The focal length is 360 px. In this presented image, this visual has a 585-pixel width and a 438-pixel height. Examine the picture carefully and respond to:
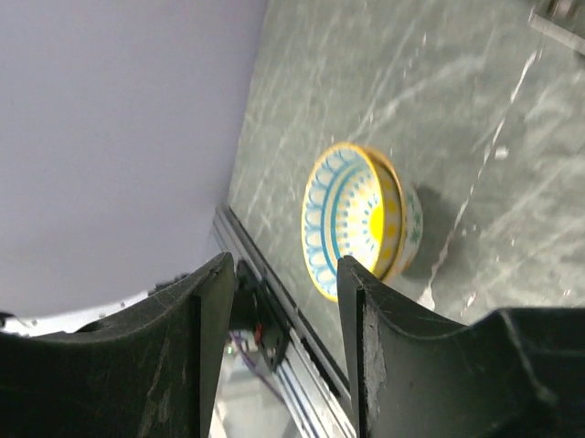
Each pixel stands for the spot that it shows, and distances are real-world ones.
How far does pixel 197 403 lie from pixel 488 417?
7.6 cm

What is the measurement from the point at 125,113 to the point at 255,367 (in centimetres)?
47.8

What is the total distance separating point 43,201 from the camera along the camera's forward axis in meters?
0.621

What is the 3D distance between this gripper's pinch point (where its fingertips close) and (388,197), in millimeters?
110

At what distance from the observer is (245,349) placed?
578 millimetres

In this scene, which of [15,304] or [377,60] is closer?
[377,60]

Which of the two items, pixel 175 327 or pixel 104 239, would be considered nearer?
pixel 175 327

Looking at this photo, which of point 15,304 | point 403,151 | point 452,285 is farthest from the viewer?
point 15,304

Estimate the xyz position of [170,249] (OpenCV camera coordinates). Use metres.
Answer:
(-0.275, 0.071, 0.765)

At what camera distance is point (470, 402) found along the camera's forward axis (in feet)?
0.143

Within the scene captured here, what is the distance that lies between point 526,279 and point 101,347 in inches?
9.54

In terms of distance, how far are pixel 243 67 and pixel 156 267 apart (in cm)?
44.9

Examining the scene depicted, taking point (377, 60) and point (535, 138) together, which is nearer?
point (535, 138)

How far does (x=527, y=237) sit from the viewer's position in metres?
0.222

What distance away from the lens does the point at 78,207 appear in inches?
25.61

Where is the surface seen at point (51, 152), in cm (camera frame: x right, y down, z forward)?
(-41.5, -10.7, 59.6)

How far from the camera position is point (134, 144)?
2.119ft

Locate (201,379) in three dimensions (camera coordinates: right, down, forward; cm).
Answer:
(-2.6, 4.4, 9.5)

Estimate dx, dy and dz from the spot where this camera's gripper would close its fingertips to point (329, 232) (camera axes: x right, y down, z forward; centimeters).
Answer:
(3.1, -0.2, 18.7)

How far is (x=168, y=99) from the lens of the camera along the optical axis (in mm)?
637

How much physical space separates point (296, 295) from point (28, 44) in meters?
0.537

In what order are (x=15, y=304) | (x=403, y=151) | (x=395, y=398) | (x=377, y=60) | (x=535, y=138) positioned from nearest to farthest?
(x=395, y=398) < (x=535, y=138) < (x=403, y=151) < (x=377, y=60) < (x=15, y=304)

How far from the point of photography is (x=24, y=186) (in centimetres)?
60.0

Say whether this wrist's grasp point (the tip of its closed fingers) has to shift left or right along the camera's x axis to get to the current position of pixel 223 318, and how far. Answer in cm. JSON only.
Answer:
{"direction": "left", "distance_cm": 2.3}

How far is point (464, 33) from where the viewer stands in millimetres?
270

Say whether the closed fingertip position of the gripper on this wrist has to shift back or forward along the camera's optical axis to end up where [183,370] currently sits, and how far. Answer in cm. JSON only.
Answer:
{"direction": "back", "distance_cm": 6.9}

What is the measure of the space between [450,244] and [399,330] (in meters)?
0.224
